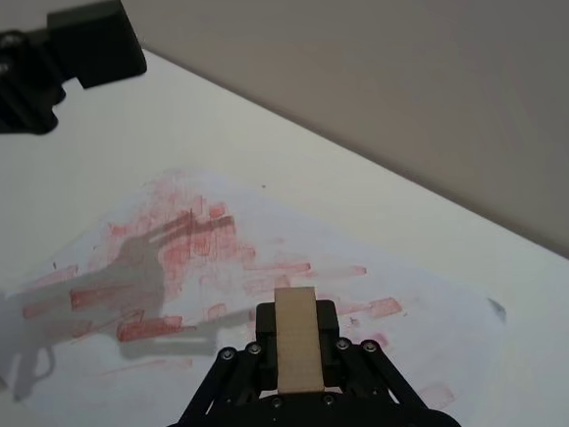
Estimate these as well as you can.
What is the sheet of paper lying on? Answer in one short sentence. The paper is lying on a pale, flat surface.
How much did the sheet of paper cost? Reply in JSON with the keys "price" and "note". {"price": null, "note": "The photo doesn't show what the paper cost, so I can't tell."}
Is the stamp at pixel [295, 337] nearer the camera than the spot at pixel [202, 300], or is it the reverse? The stamp at pixel [295, 337].
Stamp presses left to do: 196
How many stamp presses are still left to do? 196 stamp presses
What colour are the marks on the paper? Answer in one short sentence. The marks are red.
